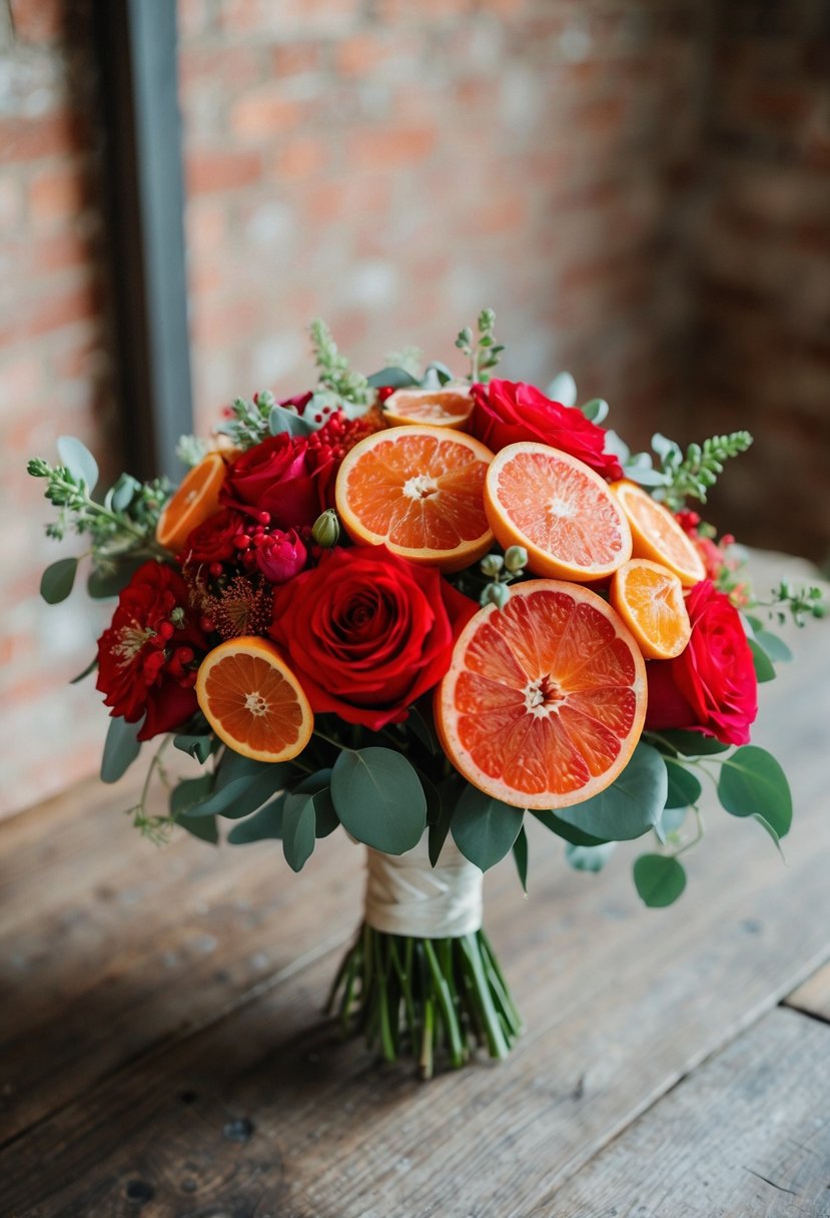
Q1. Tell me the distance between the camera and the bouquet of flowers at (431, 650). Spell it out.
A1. seventy-five centimetres

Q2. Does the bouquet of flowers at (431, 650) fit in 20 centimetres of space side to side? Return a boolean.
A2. false

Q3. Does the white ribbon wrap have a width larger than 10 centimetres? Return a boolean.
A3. false

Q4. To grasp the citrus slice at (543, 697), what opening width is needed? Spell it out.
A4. ten centimetres

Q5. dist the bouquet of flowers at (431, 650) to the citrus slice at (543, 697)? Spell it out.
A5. six centimetres

